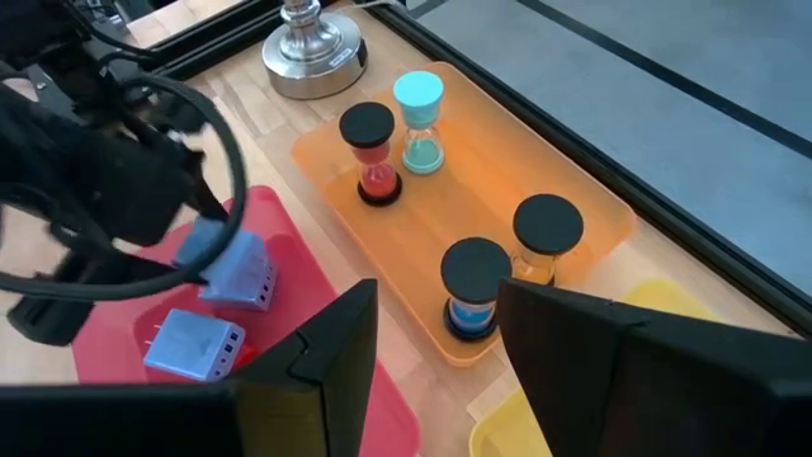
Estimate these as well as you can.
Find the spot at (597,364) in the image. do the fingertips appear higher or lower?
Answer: higher
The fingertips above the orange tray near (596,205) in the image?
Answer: no
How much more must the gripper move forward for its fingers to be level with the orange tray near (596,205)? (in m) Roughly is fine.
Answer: approximately 0.29 m
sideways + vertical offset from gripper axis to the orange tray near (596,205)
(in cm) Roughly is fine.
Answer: right 18 cm and down 6 cm
